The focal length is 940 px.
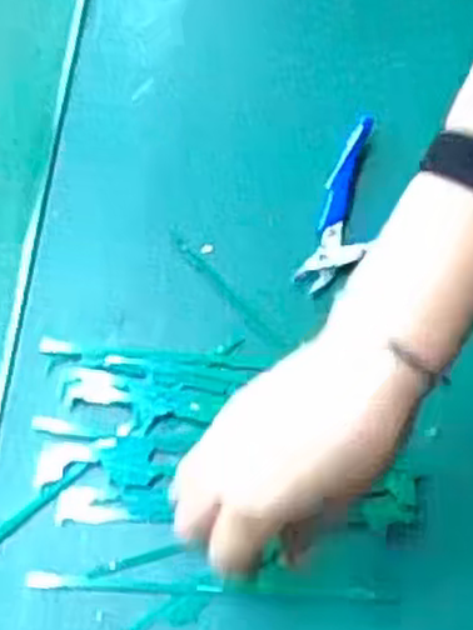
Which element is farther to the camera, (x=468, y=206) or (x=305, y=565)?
(x=305, y=565)

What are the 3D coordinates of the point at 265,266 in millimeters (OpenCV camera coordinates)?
(19, -32, 618)

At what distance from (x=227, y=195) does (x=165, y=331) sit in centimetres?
16.7

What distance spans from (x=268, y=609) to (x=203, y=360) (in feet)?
0.469

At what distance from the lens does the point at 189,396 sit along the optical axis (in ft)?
1.738

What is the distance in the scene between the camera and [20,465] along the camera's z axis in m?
0.516

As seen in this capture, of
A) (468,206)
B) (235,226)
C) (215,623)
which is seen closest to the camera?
(468,206)

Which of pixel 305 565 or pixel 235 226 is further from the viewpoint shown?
pixel 235 226

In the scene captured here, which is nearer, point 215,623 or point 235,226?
point 215,623

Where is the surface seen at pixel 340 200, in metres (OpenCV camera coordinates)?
(0.068, -0.074, 0.610)

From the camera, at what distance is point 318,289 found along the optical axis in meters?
0.560

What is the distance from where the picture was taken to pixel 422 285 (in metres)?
0.375

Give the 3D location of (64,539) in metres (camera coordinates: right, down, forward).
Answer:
(-0.091, 0.119, 0.496)

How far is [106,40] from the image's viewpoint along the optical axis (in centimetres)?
68.8

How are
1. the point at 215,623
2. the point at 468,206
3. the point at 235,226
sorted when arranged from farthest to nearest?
the point at 235,226 > the point at 215,623 > the point at 468,206

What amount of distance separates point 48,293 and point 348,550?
22.9cm

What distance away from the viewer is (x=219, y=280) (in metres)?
0.572

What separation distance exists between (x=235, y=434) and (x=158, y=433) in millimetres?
117

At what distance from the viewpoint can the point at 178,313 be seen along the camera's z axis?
0.556 m

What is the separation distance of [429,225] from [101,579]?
25.3 cm

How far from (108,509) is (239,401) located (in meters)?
0.124

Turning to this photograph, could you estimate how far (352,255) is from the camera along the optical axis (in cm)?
56.1

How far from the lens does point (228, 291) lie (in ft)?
1.850
